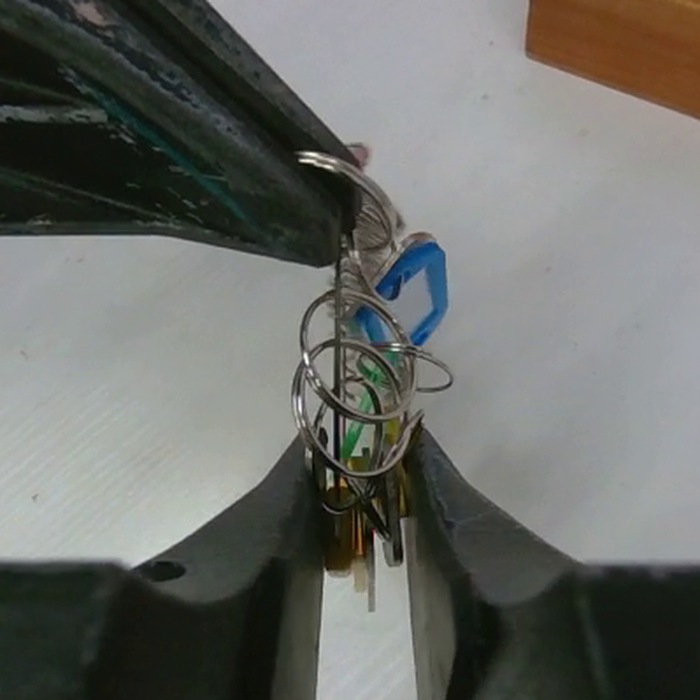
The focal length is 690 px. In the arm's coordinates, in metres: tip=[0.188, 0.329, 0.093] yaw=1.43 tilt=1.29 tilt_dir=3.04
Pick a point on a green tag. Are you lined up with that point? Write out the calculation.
Green tag: pixel (351, 437)
Spot straight below the gripper: (366, 439)
Error right in the picture ≈ 0.001 m
Error up in the picture ≈ -0.007 m
Picture right, in the arm's axes = (cos(yaw), sin(yaw)) = (cos(1.43), sin(1.43)) = (0.140, 0.990)
Picture up, in the arm's axes = (-sin(yaw), cos(yaw)) = (-0.990, 0.140)
Move = error right × picture right + error up × picture up = 0.001 × (0.140, 0.990) + (-0.007) × (-0.990, 0.140) = (0.007, 0.000) m
New position = tip + move = (0.188, 0.329) + (0.007, 0.000) = (0.195, 0.329) m
Distance to move = √(0.007² + 0.000²) = 0.007 m
Lined up (within 0.02 m)? 0.007 < 0.02, so yes
